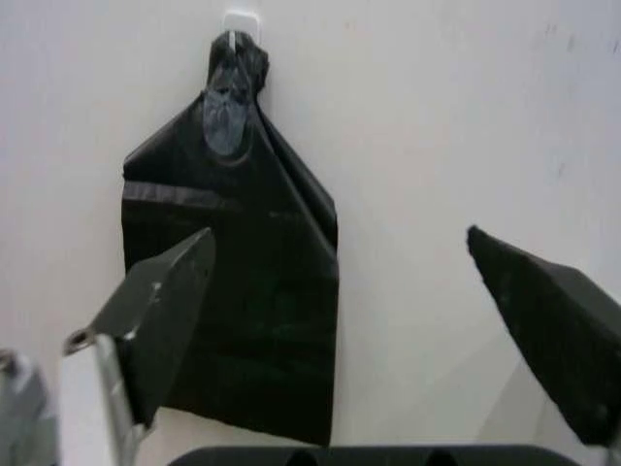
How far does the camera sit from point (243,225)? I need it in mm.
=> 431 mm.
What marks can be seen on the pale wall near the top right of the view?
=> Small, faint dark smudges
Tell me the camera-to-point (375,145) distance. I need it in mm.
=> 434 mm.
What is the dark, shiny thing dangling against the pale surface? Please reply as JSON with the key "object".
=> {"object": "black plastic bag"}
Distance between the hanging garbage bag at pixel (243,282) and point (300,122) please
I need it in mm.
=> 186 mm.
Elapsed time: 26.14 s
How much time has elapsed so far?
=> 26.14 s
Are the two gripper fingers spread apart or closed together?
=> The gripper fingers are spread apart.
